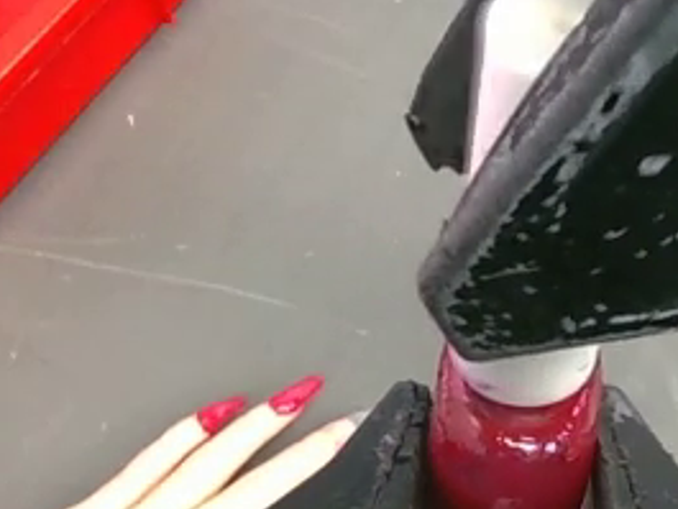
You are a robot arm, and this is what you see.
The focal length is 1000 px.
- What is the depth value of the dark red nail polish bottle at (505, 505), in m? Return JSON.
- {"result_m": 0.108}
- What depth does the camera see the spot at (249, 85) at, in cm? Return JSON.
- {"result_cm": 47.4}
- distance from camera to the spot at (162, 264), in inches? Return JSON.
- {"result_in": 17.0}
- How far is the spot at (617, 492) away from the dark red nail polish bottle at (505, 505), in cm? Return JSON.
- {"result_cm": 1.4}
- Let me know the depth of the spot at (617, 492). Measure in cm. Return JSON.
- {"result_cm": 9.9}
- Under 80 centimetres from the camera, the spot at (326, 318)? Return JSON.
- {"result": true}
